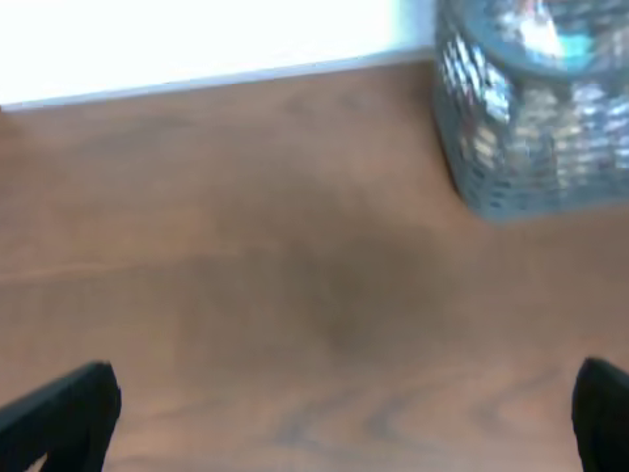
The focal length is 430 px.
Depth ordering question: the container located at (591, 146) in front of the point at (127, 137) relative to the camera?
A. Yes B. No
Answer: A
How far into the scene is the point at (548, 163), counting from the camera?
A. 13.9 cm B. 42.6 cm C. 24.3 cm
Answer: B
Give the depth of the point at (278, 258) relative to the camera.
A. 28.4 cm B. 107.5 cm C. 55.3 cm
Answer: C
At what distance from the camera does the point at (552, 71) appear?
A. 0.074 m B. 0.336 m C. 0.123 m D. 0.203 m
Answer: B
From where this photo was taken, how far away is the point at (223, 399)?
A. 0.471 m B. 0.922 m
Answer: A
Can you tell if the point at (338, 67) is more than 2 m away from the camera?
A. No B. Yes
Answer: A
